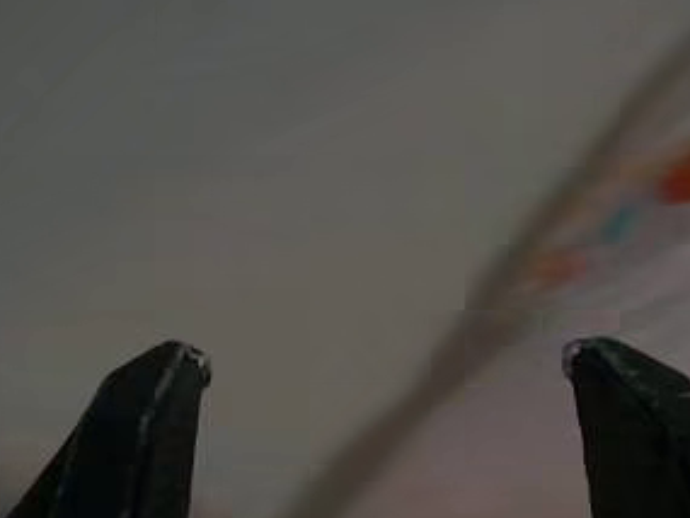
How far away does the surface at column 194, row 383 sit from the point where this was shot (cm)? Approximately 10.7 cm.
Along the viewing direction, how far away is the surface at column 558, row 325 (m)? Roughly 0.312 m.
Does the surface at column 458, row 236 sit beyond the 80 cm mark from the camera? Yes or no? no
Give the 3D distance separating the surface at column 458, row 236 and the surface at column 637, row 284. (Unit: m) About 0.162 m apart.
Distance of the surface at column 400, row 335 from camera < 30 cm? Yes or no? no
